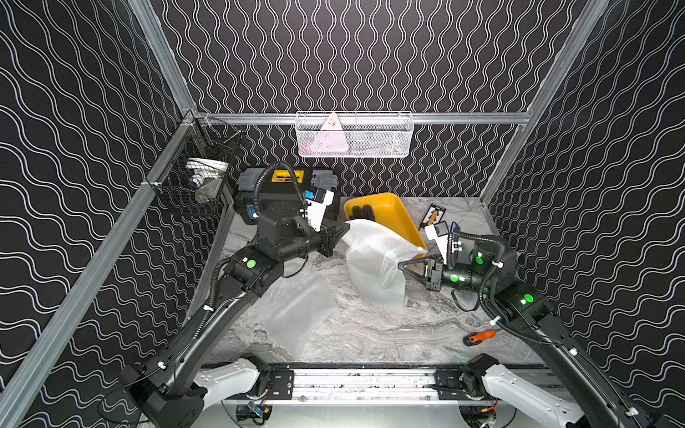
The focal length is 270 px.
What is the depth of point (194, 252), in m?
0.98
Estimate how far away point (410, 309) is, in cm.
90.5
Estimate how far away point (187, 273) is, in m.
0.93
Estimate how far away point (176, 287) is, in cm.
87.1
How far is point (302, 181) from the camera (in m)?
1.04
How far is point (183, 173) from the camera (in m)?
0.93
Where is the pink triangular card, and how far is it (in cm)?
(330, 138), 88.0 cm
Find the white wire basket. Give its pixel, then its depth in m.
(320, 133), 0.905 m
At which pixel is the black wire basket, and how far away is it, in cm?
(194, 174), 88.3 cm
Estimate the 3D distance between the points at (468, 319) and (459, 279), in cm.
42.4
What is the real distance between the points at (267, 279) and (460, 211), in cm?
98.6
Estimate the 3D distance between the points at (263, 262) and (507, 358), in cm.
80.6
